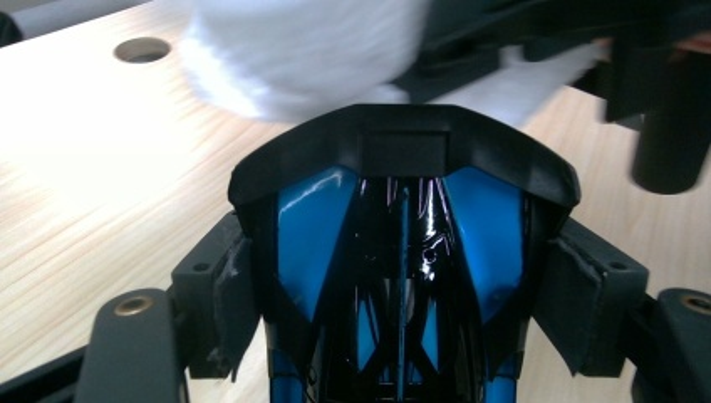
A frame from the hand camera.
> Give me the direct distance from point x=255, y=187 to the wipe at pixel x=304, y=51. Answer in centimeters. Number only.
3.4
> How far away from the viewer does the wipe at pixel x=304, y=51 sit (centimeters)? Number only.
8.4
> how far away is point x=661, y=272 from the camera in this shot
Answer in centimeters. Number only.
24.7
> closest to cam between point x=81, y=177 and point x=150, y=272?
point x=150, y=272
> How far back from the lens is point x=659, y=145 (centimeters)? Number only.
14.0
> Checking: how far is point x=255, y=187 from my camera right now (centimeters)? Number only.
7.4
